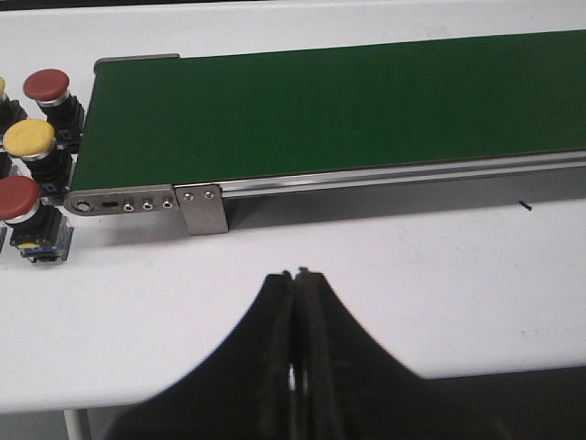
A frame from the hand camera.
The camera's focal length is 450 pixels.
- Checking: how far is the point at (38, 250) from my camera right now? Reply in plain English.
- The estimated depth of the point at (38, 250) from the camera is 359 mm.
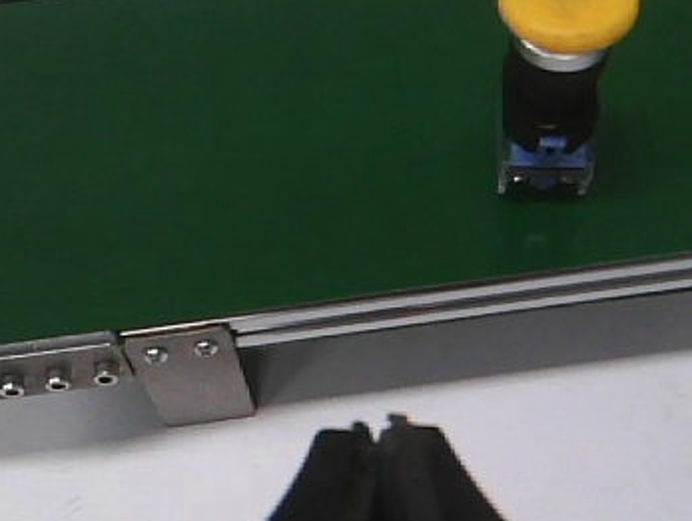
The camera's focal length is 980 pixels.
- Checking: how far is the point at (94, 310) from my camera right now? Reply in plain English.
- The estimated depth of the point at (94, 310) from the camera is 310 mm.
